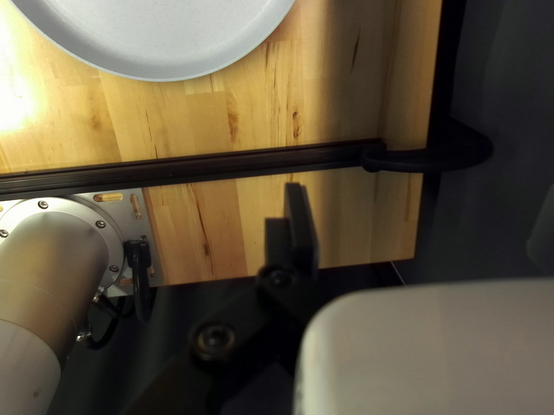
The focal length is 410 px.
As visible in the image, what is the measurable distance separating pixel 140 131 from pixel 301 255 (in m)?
0.305

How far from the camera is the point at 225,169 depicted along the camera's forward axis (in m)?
0.384

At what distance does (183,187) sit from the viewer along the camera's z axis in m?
0.398

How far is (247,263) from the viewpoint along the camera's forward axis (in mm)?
453

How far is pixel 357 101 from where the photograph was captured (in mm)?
380

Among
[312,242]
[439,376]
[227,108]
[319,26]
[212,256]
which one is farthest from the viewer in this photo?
[212,256]

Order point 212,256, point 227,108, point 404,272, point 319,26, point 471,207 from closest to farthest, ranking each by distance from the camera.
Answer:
point 319,26, point 227,108, point 212,256, point 471,207, point 404,272

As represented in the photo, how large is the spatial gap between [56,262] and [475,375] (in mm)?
337

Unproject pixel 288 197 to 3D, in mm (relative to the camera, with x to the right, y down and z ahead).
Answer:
(4, -3, 132)

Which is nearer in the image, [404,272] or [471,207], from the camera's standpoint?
[471,207]

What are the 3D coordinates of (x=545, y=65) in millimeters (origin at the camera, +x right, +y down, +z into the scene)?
(231, -123, 366)

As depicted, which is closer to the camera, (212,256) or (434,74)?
(434,74)

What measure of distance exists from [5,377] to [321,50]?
0.335 meters

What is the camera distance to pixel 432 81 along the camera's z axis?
379mm

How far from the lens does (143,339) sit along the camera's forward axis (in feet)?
1.696

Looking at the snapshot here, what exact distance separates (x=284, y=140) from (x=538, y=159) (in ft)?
0.758

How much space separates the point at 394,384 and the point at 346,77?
33.9 centimetres

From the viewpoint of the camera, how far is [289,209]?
12.6cm

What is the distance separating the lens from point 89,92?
34.9 cm

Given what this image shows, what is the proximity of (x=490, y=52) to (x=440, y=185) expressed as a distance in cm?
15.9

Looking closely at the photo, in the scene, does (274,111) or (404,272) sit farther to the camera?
(404,272)

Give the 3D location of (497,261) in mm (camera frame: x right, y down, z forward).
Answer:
(236, 58, 453)

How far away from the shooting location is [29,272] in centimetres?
30.5
